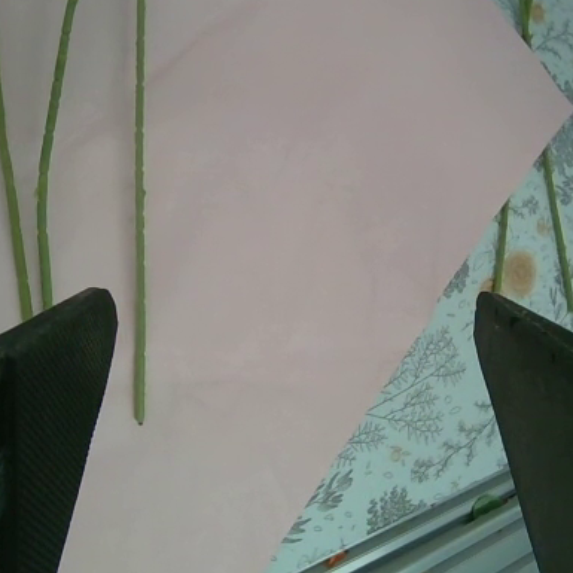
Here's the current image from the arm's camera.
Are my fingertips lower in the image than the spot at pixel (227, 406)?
No.
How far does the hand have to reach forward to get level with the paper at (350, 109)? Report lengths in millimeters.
261 millimeters or so.
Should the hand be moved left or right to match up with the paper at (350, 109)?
Going by the photo, right.
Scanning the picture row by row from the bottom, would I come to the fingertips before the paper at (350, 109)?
Yes.
